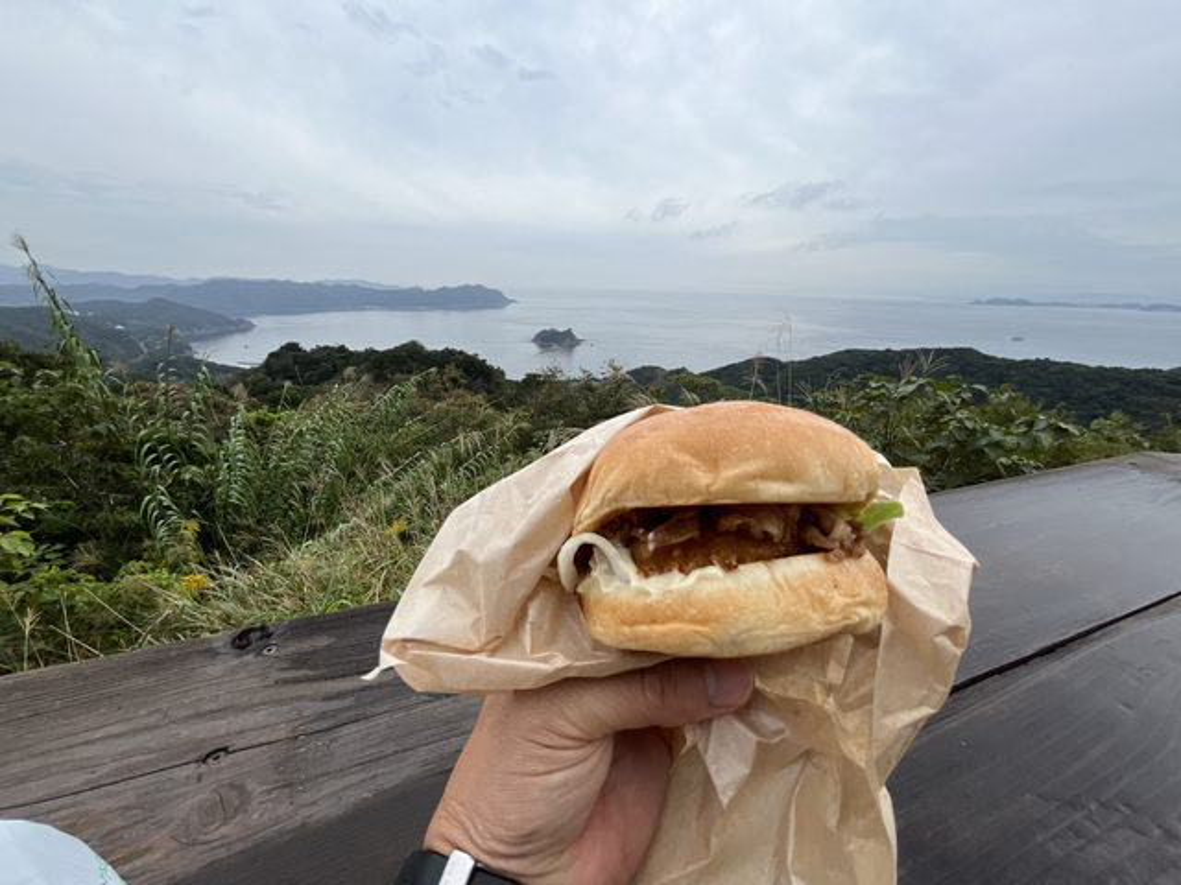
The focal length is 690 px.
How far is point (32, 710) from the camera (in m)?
0.237
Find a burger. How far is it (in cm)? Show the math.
Position in the image: (727, 531)
Edge pixels: (558, 557), (897, 513)
Size in pixels = √((897 − 558)² + (557 − 513)²) = 342 px
Physical size ≈ 11.0 cm
Depth = focal length × physical size ÷ size in pixels = 690 × 11.0 ÷ 342 = 22.2 cm
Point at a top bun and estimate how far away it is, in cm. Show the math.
Position in the image: (726, 461)
Edge pixels: (589, 476), (873, 454)
Size in pixels = √((873 − 589)² + (476 − 454)²) = 285 px
Physical size ≈ 9.1 cm
Depth = focal length × physical size ÷ size in pixels = 690 × 9.1 ÷ 285 = 22.0 cm
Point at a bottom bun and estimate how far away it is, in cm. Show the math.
Position in the image: (740, 605)
Edge pixels: (589, 620), (884, 594)
Size in pixels = √((884 − 589)² + (620 − 594)²) = 296 px
Physical size ≈ 9.1 cm
Depth = focal length × physical size ÷ size in pixels = 690 × 9.1 ÷ 296 = 21.2 cm
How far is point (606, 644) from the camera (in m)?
0.215
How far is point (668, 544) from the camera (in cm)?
23.6
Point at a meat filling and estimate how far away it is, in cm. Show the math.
Position in the image: (731, 535)
Edge pixels: (600, 533), (860, 530)
Size in pixels = √((860 − 600)² + (533 − 530)²) = 260 px
Physical size ≈ 9.0 cm
Depth = focal length × physical size ÷ size in pixels = 690 × 9.0 ÷ 260 = 23.9 cm
